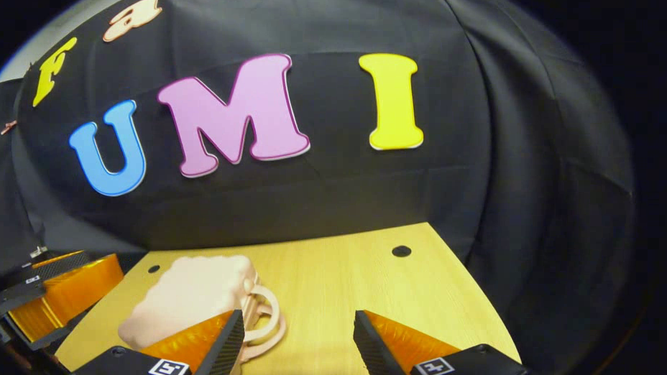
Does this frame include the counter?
Yes
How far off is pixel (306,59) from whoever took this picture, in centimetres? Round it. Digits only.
49
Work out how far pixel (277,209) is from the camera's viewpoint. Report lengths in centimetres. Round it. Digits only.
65
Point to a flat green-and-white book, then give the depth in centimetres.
Not in view
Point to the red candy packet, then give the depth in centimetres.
Not found
